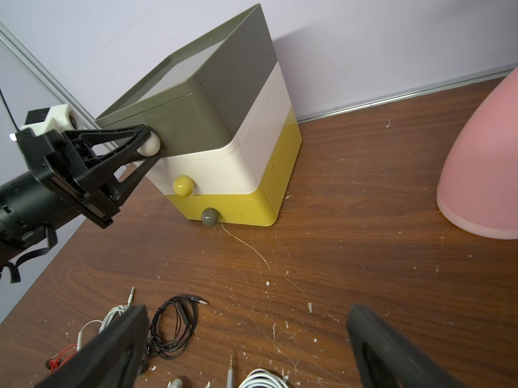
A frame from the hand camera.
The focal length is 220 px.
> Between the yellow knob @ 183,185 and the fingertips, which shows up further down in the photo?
the fingertips
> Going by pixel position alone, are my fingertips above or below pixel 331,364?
above
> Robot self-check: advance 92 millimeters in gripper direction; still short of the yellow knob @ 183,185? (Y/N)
Y
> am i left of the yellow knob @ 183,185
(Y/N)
N
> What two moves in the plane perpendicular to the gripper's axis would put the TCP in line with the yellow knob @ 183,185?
left 78 millimeters; down 34 millimeters
